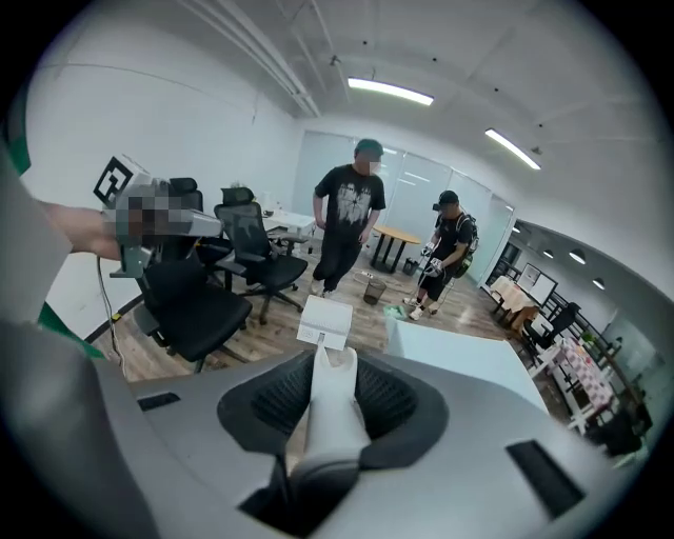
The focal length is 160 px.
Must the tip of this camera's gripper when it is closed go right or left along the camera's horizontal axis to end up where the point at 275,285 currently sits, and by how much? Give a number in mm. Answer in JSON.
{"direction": "left", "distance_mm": 451}

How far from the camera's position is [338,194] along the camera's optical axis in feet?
3.760

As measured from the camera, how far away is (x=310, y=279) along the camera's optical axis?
6.931ft

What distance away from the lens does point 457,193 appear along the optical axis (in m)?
2.673

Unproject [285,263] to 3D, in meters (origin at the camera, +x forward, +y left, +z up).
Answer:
(1.418, 0.467, 0.092)

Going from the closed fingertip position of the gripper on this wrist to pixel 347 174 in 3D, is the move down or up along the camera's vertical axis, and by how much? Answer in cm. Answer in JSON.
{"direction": "up", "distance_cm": 80.8}

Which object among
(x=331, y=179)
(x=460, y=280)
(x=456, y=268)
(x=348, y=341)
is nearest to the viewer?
(x=331, y=179)

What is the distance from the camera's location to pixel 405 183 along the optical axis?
2827 mm

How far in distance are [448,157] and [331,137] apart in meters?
2.422

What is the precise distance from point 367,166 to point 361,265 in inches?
78.13

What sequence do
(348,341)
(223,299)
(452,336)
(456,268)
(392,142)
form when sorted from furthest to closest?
(392,142) → (456,268) → (348,341) → (223,299) → (452,336)

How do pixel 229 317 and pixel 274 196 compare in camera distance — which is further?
pixel 274 196

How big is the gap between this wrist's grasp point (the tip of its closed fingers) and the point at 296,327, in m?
1.382

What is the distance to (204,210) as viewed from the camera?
1550mm

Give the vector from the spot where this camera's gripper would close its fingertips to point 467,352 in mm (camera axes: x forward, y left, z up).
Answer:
(417, -561, -281)

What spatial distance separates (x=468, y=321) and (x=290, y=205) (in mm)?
4119

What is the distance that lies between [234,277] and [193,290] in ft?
3.216

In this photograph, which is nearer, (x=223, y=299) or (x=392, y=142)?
(x=223, y=299)

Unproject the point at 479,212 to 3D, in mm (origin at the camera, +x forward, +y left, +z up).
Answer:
(2700, -3180, 1374)

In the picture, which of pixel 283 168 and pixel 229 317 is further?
pixel 283 168

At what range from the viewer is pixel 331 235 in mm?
1345

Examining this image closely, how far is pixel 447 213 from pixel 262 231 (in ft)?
6.054

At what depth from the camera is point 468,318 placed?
82.91 inches

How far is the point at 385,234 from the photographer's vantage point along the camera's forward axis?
2485mm

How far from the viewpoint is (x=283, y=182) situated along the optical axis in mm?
2923

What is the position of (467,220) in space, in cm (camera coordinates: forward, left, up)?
(125.9, -127.6, 52.2)

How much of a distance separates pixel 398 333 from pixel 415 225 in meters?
3.209
